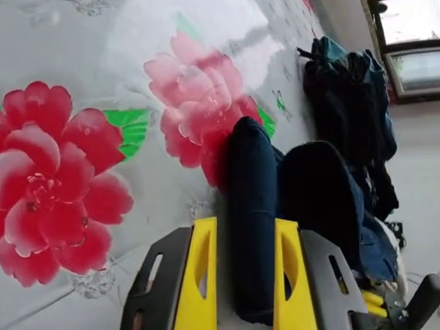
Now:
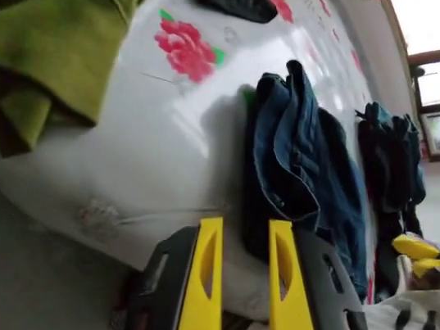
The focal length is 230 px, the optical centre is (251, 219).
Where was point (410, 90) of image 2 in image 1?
[371, 28]
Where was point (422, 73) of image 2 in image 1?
[384, 9]
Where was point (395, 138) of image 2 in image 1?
[352, 81]
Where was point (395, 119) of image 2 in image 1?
[351, 57]
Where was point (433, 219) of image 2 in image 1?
[400, 164]
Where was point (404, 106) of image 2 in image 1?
[364, 44]
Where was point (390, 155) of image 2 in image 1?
[347, 104]
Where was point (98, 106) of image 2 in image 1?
out of view
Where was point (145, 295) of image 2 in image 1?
on the gripper
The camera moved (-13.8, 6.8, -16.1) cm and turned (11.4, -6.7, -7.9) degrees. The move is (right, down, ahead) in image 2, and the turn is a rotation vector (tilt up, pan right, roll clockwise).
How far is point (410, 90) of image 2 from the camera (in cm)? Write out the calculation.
In image 1: (371, 28)
Lens distortion: too large to triangulate
Depth ~ 139.2 cm
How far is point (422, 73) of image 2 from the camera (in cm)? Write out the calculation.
In image 1: (384, 9)
Lens distortion: too large to triangulate
Depth ~ 142.5 cm
